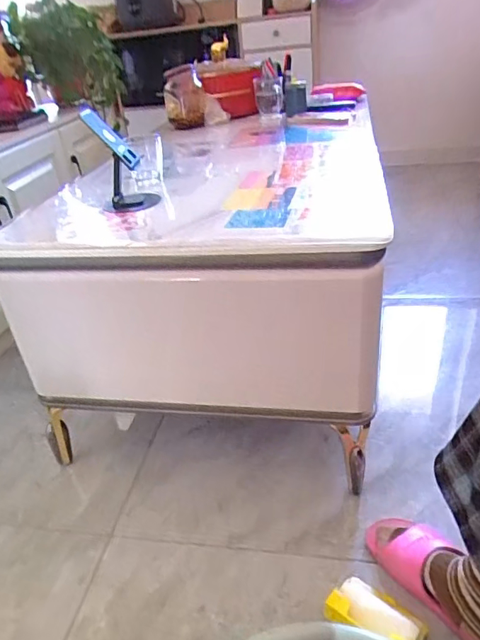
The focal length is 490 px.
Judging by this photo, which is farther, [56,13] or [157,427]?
[56,13]

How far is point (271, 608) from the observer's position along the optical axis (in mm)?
689

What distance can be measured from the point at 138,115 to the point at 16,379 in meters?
1.175

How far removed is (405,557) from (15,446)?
2.477 feet

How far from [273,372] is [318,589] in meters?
0.318

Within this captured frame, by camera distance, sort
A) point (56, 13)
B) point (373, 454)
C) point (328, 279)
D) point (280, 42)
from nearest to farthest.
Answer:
1. point (328, 279)
2. point (373, 454)
3. point (56, 13)
4. point (280, 42)

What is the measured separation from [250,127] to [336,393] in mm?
775

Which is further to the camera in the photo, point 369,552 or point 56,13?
point 56,13

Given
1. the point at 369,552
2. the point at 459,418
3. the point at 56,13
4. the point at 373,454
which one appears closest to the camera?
the point at 369,552

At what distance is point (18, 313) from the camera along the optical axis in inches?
29.88

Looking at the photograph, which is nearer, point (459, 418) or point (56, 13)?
point (459, 418)

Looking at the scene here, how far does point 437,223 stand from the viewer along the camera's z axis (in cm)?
177.7

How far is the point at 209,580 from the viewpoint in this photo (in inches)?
28.72

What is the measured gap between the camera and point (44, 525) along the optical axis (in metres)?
0.840

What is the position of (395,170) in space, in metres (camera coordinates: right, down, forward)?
(0.731, -0.704, 2.305)

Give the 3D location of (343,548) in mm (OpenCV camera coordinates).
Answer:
(160, 351, 754)

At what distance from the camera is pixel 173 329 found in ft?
2.390

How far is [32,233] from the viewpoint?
0.760 metres

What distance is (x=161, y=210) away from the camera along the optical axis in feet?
3.095

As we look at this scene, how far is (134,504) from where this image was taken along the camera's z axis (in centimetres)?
85.4

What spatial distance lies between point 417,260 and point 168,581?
1248 millimetres

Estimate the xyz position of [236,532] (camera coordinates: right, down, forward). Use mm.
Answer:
(-5, 344, 796)

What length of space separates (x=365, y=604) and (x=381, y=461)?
281mm
